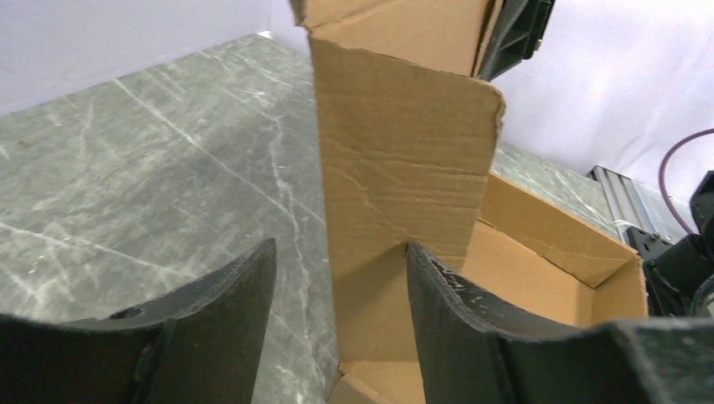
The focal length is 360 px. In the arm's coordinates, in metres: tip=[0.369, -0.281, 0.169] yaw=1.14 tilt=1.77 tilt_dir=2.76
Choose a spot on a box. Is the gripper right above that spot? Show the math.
Box: pixel (410, 115)
Going straight down, the gripper lands at: (341, 246)
Error right in the image ≈ 0.009 m
Error up in the image ≈ 0.001 m
Image right, in the arm's axes = (cos(yaw), sin(yaw)) = (cos(1.14), sin(1.14)) = (0.418, 0.909)
Image up, in the arm's axes = (-sin(yaw), cos(yaw)) = (-0.909, 0.418)
Move = error right × image right + error up × image up = 0.009 × (0.418, 0.909) + 0.001 × (-0.909, 0.418) = (0.003, 0.009) m
New position = tip + move = (0.369, -0.281) + (0.003, 0.009) = (0.372, -0.272) m
Distance to move = √(0.003² + 0.009²) = 0.009 m
Lined up (within 0.02 m)? 0.009 < 0.02, so yes
